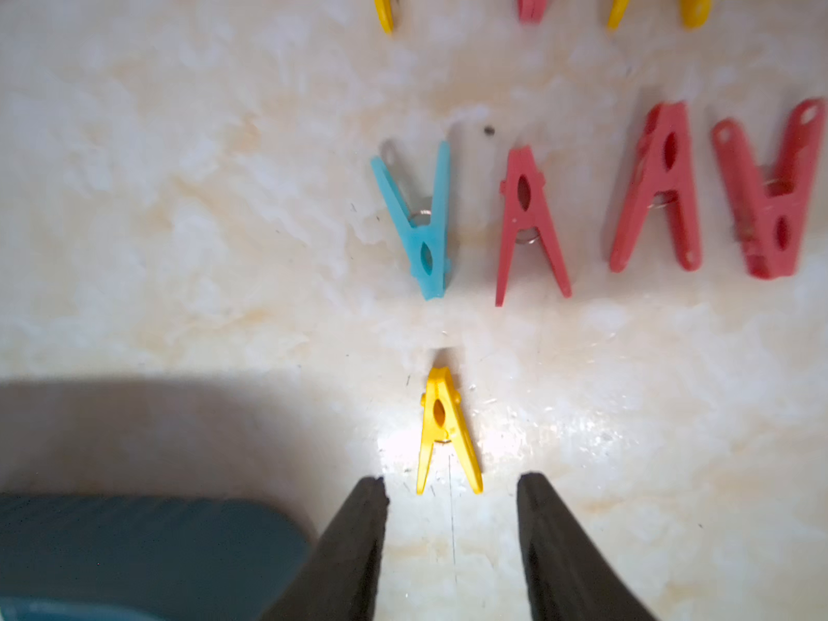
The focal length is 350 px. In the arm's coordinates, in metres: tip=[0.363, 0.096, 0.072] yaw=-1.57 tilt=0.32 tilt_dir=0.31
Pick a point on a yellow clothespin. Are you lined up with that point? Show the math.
Yellow clothespin: at (444, 425)
Where the gripper would land: (460, 412)
Offset right in the image ≈ -0.007 m
Offset up in the image ≈ -0.006 m
Image right, in the arm's axes = (cos(yaw), sin(yaw)) = (cos(-1.57), sin(-1.57)) = (0.001, -1.000)
Image up, in the arm's axes = (-sin(yaw), cos(yaw)) = (1.000, 0.001)
Move = offset right · image right + offset up · image up = -0.007 · (0.001, -1.000) + (-0.006) · (1.000, 0.001) = (-0.006, 0.007) m
New position = tip + move = (0.363, 0.096) + (-0.006, 0.007) = (0.357, 0.103) m
Length of the move = √((-0.006)² + 0.007²) = 0.009 m
Lined up (within 0.02 m)? 0.009 < 0.02, so yes
